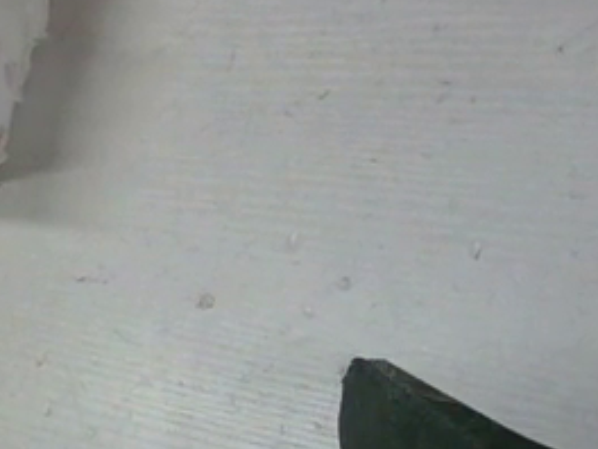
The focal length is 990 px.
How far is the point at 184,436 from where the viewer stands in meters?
0.298

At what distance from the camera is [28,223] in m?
0.337

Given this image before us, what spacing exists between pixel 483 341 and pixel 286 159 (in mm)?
84

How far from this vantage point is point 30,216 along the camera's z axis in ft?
1.107

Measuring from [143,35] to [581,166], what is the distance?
6.01 inches

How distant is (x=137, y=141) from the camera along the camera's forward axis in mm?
339

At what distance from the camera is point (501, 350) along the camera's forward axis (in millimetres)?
290

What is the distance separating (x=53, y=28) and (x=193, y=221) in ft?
0.337

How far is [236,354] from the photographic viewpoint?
30.4cm

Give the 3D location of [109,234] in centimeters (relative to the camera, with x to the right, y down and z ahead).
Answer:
(-6.4, 0.3, 32.9)

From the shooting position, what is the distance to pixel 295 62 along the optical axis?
1.107 feet

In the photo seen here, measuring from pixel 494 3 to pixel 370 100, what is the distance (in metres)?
0.048

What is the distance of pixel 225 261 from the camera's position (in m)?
0.317

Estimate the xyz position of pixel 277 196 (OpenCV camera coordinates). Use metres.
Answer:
(-0.008, -0.009, 0.321)

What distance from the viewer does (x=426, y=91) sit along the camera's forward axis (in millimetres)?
324

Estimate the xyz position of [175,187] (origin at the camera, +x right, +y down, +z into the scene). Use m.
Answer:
(-0.042, -0.013, 0.330)
